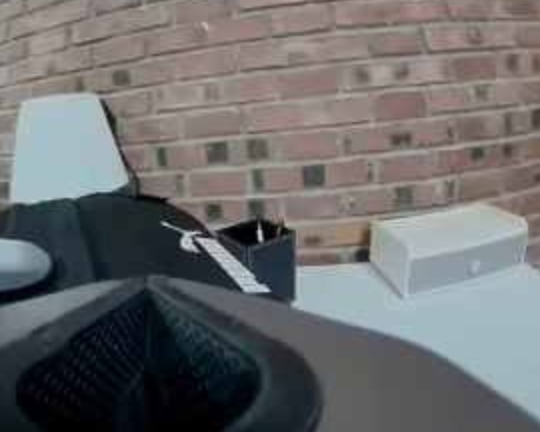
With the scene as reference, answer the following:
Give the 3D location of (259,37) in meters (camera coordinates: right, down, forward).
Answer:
(-0.001, -0.333, 0.523)

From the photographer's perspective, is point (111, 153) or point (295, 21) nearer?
point (111, 153)

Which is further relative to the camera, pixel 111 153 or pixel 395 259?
pixel 395 259

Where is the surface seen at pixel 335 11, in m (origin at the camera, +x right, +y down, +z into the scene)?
(0.152, -0.374, 0.523)

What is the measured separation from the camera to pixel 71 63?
1.618 feet

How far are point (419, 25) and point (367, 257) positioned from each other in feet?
1.537

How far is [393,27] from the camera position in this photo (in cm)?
54.3

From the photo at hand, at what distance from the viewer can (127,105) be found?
1.764 ft

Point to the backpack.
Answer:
[95, 223]

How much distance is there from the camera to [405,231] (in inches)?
22.33

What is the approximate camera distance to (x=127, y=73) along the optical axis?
1.694ft

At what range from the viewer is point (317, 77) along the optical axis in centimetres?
55.9

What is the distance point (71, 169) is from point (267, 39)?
43.3 cm

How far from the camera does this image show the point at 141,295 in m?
0.099

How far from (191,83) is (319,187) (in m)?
0.324

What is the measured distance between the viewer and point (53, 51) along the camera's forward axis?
479mm

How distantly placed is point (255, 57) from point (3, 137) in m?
0.643
